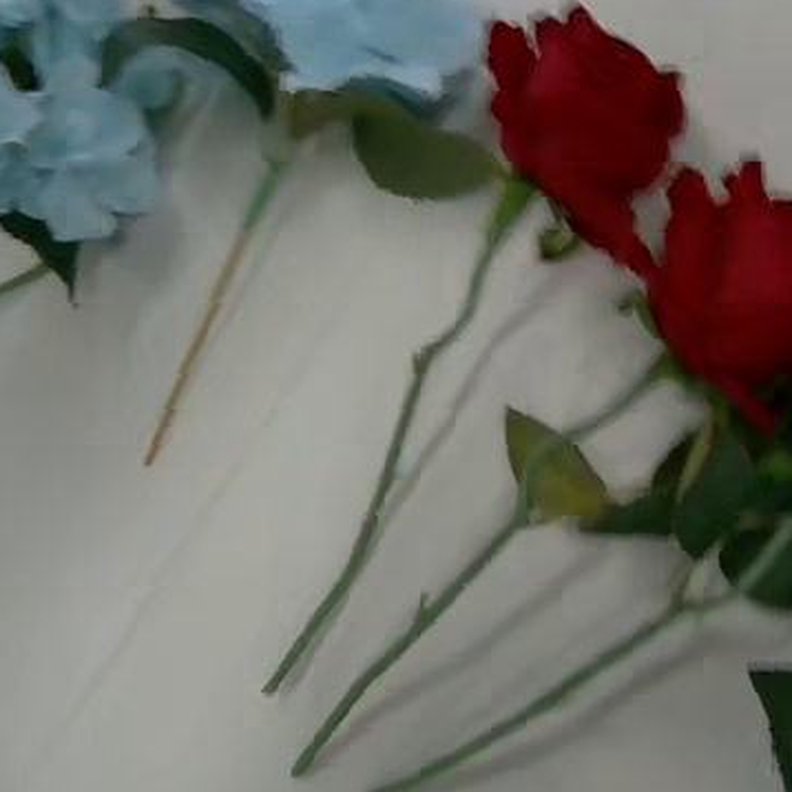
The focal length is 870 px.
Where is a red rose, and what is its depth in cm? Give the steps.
Pixel: (582, 118)
Edge pixels: (540, 186), (636, 50)
Apparent size = √((636 − 540)² + (186 − 50)²) = 166 px
Physical size ≈ 5.6 cm
Depth = focal length × physical size ÷ apparent size = 870 × 5.6 ÷ 166 = 29.3 cm
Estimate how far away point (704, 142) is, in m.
0.35
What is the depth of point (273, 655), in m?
0.40
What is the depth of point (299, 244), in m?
0.42
